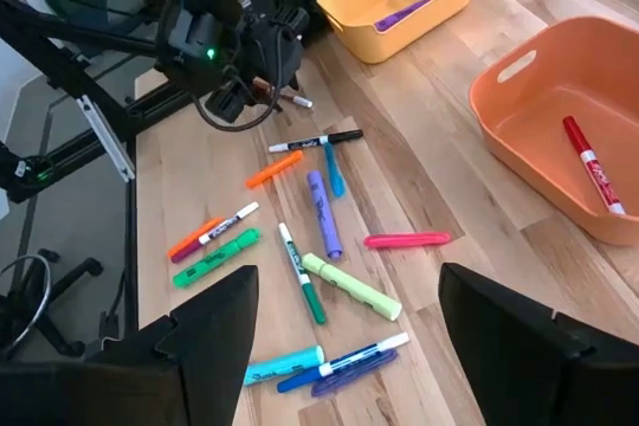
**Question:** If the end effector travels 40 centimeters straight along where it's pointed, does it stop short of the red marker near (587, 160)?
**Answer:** no

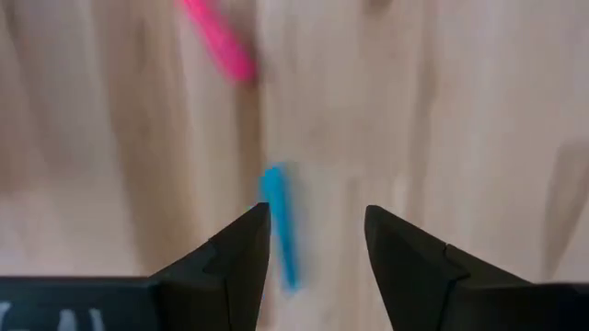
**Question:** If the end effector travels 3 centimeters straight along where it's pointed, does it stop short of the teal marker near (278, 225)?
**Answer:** yes

